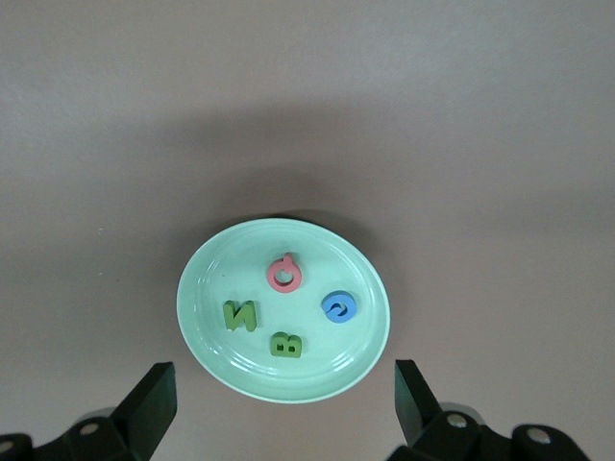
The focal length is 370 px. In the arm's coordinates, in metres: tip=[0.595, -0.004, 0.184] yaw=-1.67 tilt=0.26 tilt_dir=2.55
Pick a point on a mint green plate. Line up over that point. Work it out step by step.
Mint green plate: at (227, 269)
Where the gripper would land: (319, 233)
Offset right in the picture ≈ -0.088 m
Offset up in the picture ≈ -0.040 m
Picture right, in the arm's axes = (cos(yaw), sin(yaw)) = (cos(-1.67), sin(-1.67)) = (-0.099, -0.995)
Picture up, in the arm's axes = (-sin(yaw), cos(yaw)) = (0.995, -0.099)
Move = offset right × picture right + offset up × picture up = -0.088 × (-0.099, -0.995) + (-0.040) × (0.995, -0.099) = (-0.031, 0.092) m
Goal = tip + move = (0.595, -0.004) + (-0.031, 0.092) = (0.564, 0.088) m
Length of the move = √((-0.031)² + 0.092²) = 0.097 m
Lined up to begin with (within 0.02 m)? 0.097 ≥ 0.02, so no
